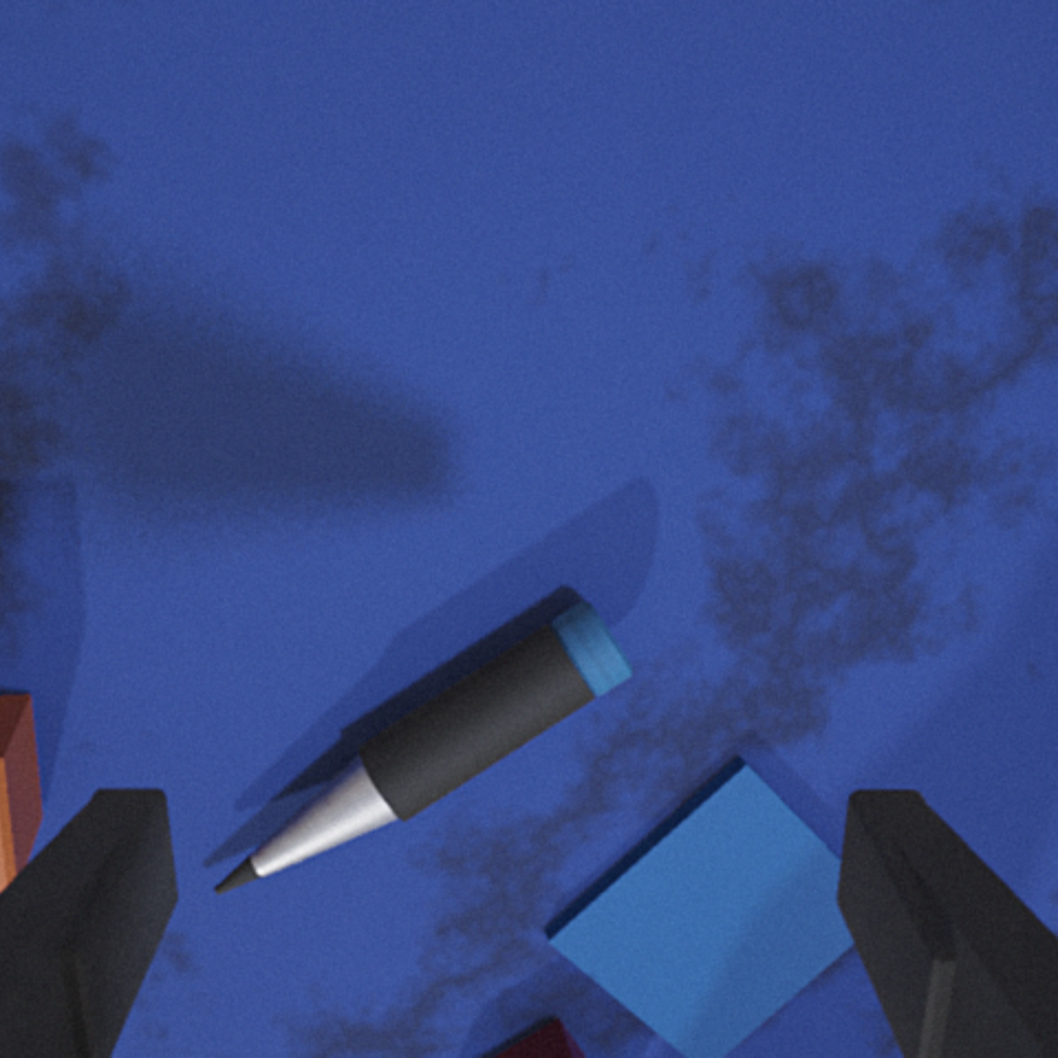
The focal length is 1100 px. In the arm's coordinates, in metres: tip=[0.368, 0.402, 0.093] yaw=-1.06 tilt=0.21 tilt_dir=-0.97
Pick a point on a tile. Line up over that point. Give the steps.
Tile: at (710, 915)
Going straight down, the gripper lands at: (395, 533)
Error right in the image ~ 0.070 m
Error up in the image ~ -0.099 m
Image right, in the arm's axes = (cos(yaw), sin(yaw)) = (cos(-1.06), sin(-1.06)) = (0.489, -0.872)
Image up, in the arm's axes = (-sin(yaw), cos(yaw)) = (0.872, 0.489)
Move = error right * image right + error up * image up = 0.070 * (0.489, -0.872) + (-0.099) * (0.872, 0.489) = (-0.052, -0.109) m
Goal = tip + move = (0.368, 0.402) + (-0.052, -0.109) = (0.316, 0.293) m
Distance to move = sqrt((-0.052)**2 + (-0.109)**2) = 0.121 m
Lined up before moving (within 0.02 m)? 0.121 >= 0.02, so no
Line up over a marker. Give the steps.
Marker: at (450, 739)
Going straight down, the gripper lands at: (395, 533)
Error right in the image ~ 0.008 m
Error up in the image ~ -0.038 m
Image right, in the arm's axes = (cos(yaw), sin(yaw)) = (cos(-1.06), sin(-1.06)) = (0.489, -0.872)
Image up, in the arm's axes = (-sin(yaw), cos(yaw)) = (0.872, 0.489)
Move = error right * image right + error up * image up = 0.008 * (0.489, -0.872) + (-0.038) * (0.872, 0.489) = (-0.029, -0.026) m
Goal = tip + move = (0.368, 0.402) + (-0.029, -0.026) = (0.339, 0.376) m
Distance to move = sqrt((-0.029)**2 + (-0.026)**2) = 0.039 m
Lined up before moving (within 0.02 m)? 0.039 >= 0.02, so no
